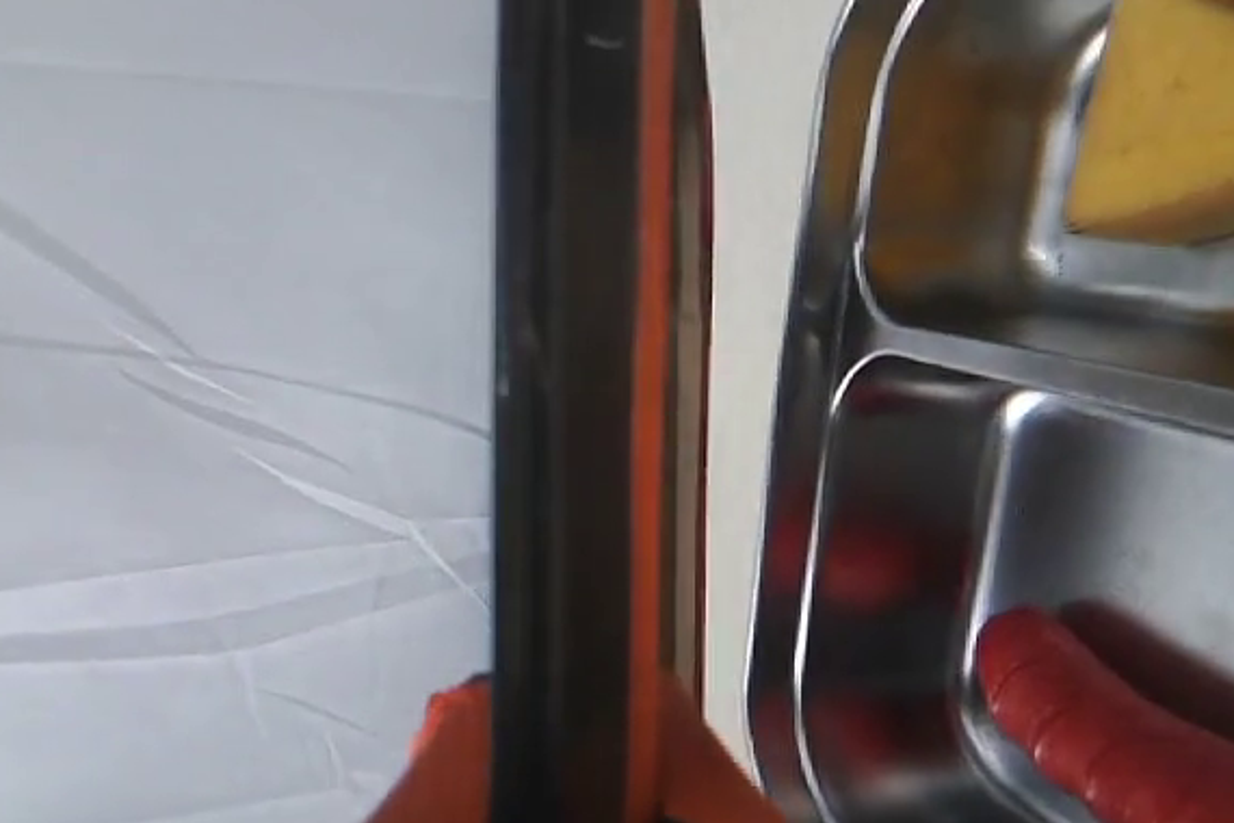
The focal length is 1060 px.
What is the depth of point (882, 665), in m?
0.29
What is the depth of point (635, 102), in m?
0.07
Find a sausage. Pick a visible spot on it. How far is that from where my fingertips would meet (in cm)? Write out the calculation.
Where the fingertips would meet: at (572, 755), depth ≈ 12.0 cm
Sausage: at (1170, 785), depth ≈ 20.3 cm
Ahead = object depth − fingertip depth = 20.3 − 12.0 = 8.3 cm
Right of the fingertips ≈ 11.4 cm
Down from the fingertips ≈ 2.7 cm
Total distance = √(ahead² + right² + down²) = √(8.3² + 11.4² + 2.7²) = 14.4 cm
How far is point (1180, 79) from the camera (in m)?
0.19
